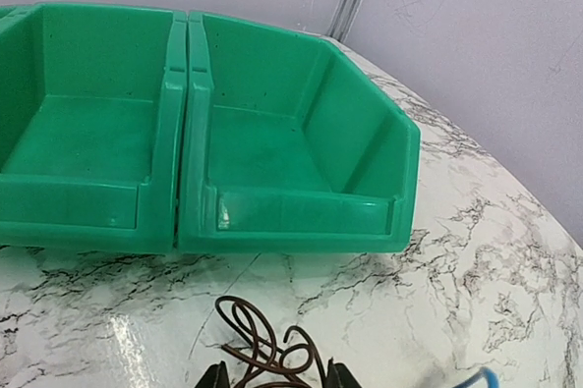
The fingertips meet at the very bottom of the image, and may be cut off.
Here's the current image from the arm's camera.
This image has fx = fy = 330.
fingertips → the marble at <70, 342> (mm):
87
